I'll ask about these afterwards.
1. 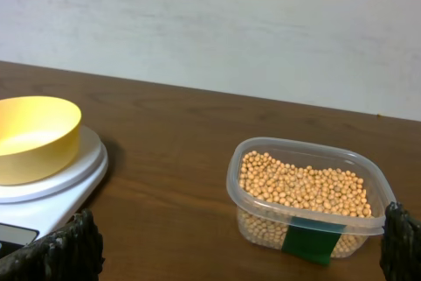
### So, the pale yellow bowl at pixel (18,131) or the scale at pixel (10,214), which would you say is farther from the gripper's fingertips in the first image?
the pale yellow bowl

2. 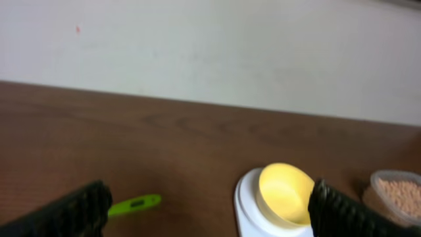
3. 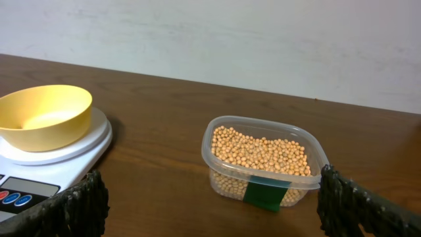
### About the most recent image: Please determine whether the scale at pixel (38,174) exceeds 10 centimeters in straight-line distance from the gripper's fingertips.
yes

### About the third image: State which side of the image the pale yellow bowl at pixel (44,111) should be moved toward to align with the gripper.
right

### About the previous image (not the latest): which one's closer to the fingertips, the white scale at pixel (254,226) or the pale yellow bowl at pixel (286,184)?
the white scale

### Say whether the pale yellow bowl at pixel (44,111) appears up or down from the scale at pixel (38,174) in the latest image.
up

